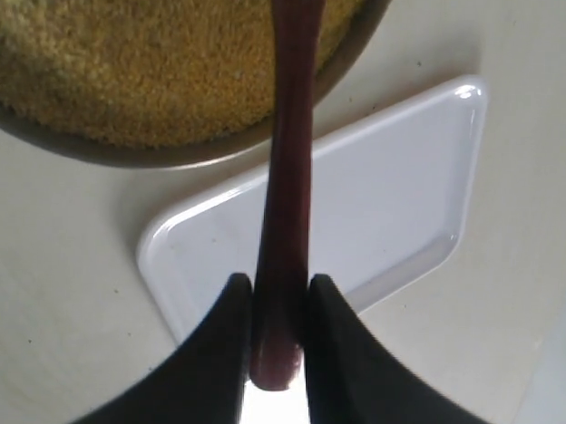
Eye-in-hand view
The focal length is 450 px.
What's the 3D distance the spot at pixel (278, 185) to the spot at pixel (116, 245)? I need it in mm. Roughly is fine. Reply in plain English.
Measured in 3D, the distance from the spot at pixel (278, 185) to the spot at pixel (116, 245) is 167 mm.
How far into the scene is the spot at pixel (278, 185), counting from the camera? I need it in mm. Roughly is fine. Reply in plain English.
In this image, the depth of the spot at pixel (278, 185) is roughly 109 mm.
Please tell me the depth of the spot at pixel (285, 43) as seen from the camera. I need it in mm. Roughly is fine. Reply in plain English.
In camera coordinates, the spot at pixel (285, 43) has a depth of 106 mm.
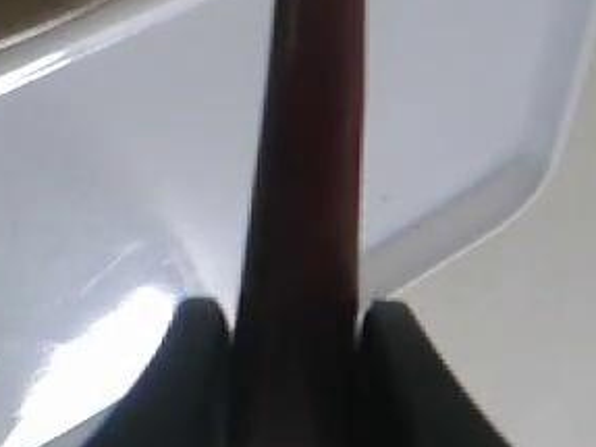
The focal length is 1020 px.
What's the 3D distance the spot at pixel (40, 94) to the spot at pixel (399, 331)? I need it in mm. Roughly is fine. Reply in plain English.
Measured in 3D, the distance from the spot at pixel (40, 94) to the spot at pixel (399, 331) is 146 mm.
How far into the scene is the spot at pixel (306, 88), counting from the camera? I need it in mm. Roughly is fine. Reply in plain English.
In this image, the depth of the spot at pixel (306, 88) is roughly 106 mm.
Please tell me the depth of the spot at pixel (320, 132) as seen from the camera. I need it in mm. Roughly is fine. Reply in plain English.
In camera coordinates, the spot at pixel (320, 132) has a depth of 106 mm.
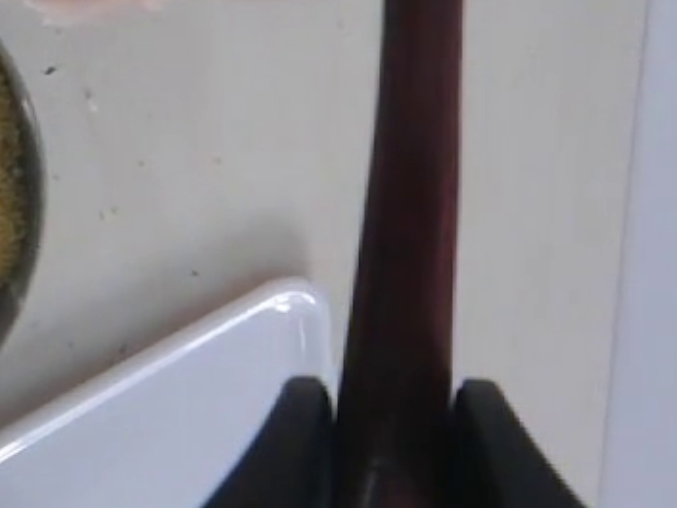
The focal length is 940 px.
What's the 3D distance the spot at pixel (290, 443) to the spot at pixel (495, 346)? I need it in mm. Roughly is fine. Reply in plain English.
Measured in 3D, the distance from the spot at pixel (290, 443) to the spot at pixel (495, 346) is 472 mm.
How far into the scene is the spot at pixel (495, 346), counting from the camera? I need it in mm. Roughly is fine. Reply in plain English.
In this image, the depth of the spot at pixel (495, 346) is roughly 560 mm.
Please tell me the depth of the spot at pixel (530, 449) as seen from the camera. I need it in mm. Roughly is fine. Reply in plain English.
In camera coordinates, the spot at pixel (530, 449) has a depth of 100 mm.
